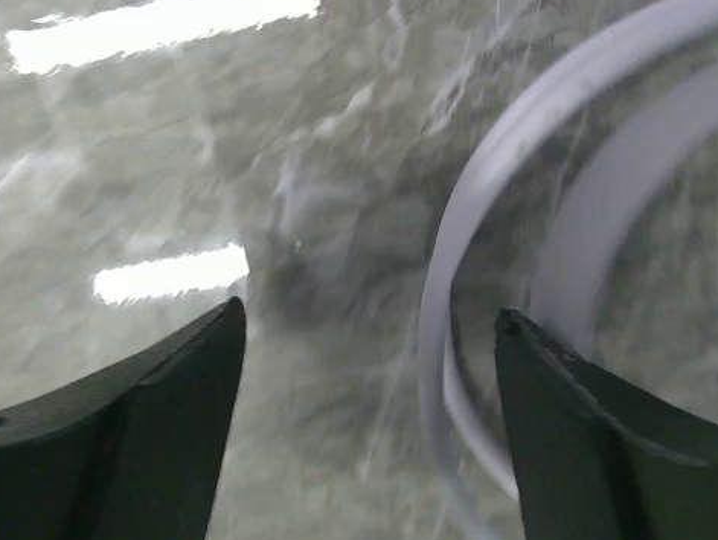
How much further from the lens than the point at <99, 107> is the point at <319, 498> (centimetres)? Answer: about 4.3 cm
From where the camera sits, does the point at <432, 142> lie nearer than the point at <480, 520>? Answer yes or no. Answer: yes
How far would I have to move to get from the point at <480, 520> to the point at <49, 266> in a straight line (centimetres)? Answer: about 15.5 cm
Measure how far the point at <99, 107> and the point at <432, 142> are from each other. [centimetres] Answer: about 8.5 cm
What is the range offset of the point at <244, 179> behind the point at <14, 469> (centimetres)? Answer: about 9.5 cm
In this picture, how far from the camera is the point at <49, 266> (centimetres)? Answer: about 17.0 cm
